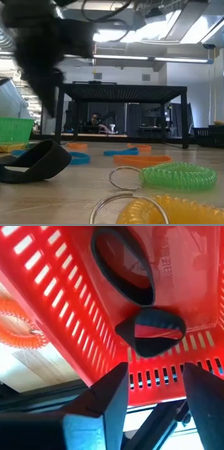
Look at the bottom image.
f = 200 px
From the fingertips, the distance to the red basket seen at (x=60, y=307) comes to 2.4 in.
